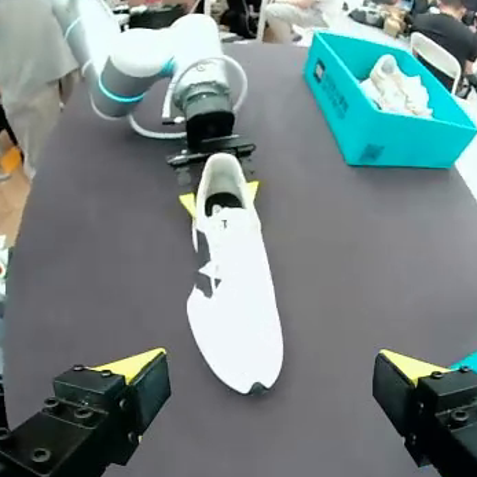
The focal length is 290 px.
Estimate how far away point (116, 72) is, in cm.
33.6
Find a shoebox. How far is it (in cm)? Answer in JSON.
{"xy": [373, 138], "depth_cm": 47.7}
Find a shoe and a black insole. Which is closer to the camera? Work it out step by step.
Shoe: pixel (233, 314), depth ≈ 31.2 cm
Black insole: pixel (223, 200), depth ≈ 40.1 cm
Compare the depths: 31.2 < 40.1
Answer: shoe
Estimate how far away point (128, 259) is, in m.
0.392
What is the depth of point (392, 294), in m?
0.424
